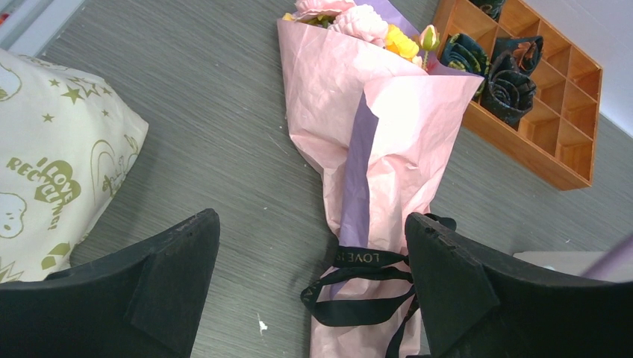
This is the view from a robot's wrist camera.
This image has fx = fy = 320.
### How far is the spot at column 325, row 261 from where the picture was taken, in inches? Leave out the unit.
15.2

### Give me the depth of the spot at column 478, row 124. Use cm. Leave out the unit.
49.2

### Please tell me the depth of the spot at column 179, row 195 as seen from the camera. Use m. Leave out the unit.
0.341

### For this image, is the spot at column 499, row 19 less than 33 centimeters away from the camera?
No

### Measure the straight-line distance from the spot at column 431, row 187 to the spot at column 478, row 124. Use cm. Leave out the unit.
16.3

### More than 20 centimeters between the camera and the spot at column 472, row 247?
No

